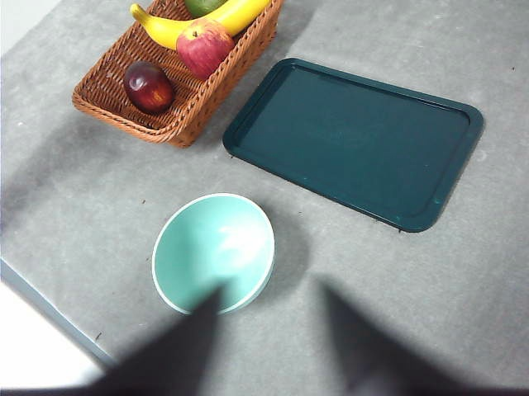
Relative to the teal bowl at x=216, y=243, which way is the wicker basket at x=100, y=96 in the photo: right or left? Left.
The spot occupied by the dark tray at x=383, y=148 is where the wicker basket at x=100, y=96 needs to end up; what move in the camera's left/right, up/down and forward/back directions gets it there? Right: 0.361 m; down: 0.086 m; back: 0.110 m.
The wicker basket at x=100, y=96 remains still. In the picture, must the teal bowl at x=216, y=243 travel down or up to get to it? Up.
